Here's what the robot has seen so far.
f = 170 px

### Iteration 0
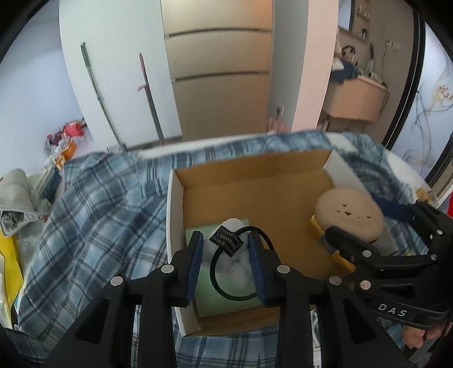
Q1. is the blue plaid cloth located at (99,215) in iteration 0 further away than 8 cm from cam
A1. Yes

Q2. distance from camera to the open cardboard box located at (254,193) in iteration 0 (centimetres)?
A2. Approx. 23.1 cm


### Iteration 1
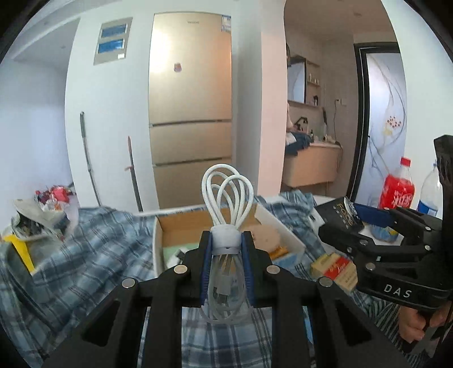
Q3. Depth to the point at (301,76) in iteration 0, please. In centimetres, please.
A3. Approx. 85.3 cm

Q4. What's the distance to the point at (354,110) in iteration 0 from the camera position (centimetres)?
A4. Approx. 107.1 cm

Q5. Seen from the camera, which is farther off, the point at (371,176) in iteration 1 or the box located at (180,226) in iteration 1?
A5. The point at (371,176) in iteration 1

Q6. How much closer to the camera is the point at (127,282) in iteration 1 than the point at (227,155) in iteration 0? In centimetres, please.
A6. 22.1 cm

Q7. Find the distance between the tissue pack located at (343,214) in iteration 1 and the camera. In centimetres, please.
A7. Approx. 14.9 cm

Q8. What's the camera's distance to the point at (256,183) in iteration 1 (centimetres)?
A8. Approx. 142.0 cm

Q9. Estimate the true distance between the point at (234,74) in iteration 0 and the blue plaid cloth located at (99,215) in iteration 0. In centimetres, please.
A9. Approx. 87.1 cm

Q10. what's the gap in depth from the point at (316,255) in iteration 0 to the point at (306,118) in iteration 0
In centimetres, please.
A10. Approx. 94.3 cm

